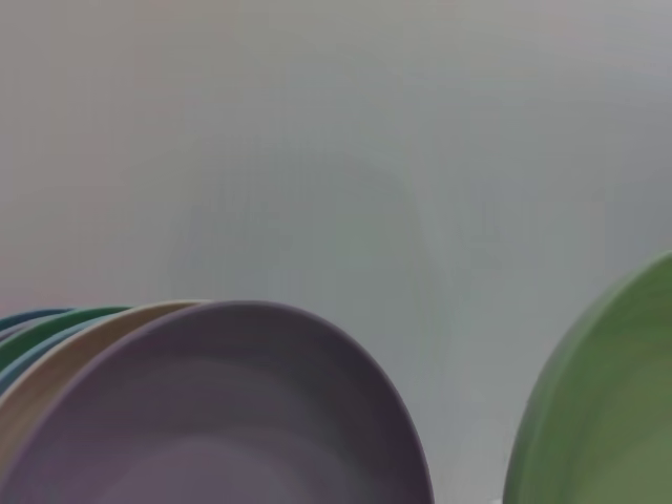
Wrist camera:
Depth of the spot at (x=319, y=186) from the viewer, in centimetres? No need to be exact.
~46 centimetres
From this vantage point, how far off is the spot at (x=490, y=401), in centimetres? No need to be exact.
~50 centimetres
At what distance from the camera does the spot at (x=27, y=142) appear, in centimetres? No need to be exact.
~39 centimetres
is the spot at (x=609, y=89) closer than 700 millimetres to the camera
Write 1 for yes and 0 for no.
1
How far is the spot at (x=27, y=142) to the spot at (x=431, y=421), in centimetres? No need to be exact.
~33 centimetres
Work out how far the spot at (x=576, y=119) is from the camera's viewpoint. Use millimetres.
~562 millimetres
